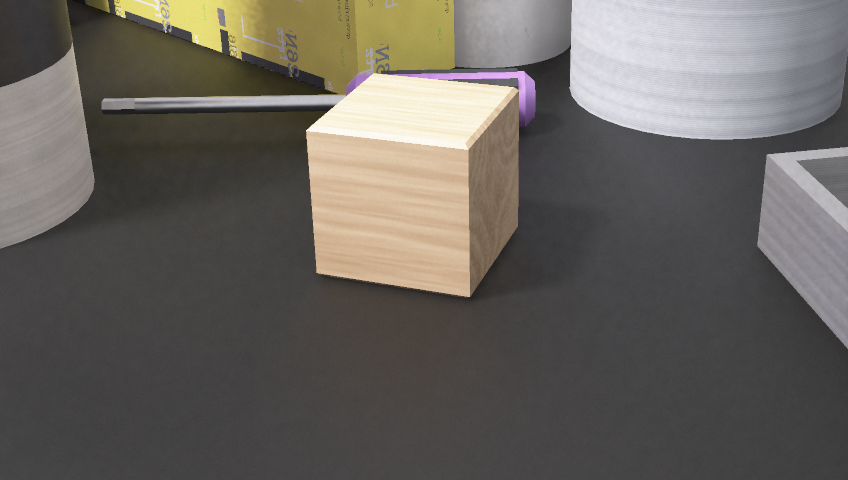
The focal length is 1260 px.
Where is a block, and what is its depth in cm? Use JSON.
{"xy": [415, 183], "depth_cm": 27.2}
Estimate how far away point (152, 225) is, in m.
0.320
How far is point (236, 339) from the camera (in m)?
0.269
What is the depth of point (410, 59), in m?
0.403
